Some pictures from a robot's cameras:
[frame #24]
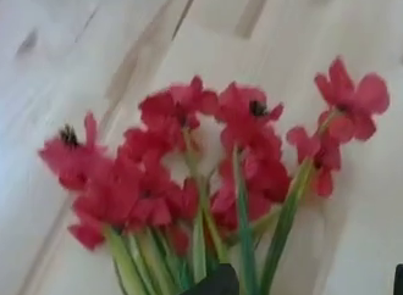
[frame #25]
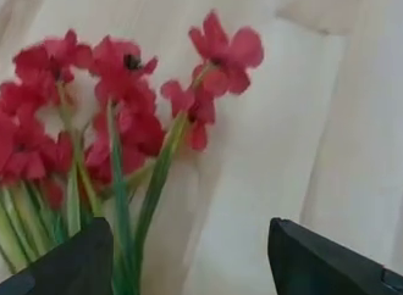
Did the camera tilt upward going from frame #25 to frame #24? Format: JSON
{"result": "yes"}
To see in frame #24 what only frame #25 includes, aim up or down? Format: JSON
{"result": "down"}
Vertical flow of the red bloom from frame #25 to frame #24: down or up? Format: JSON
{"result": "down"}
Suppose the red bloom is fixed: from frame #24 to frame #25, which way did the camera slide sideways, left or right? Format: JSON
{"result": "right"}
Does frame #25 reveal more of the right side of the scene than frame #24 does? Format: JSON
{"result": "yes"}
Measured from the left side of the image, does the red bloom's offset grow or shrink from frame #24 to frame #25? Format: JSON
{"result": "shrink"}
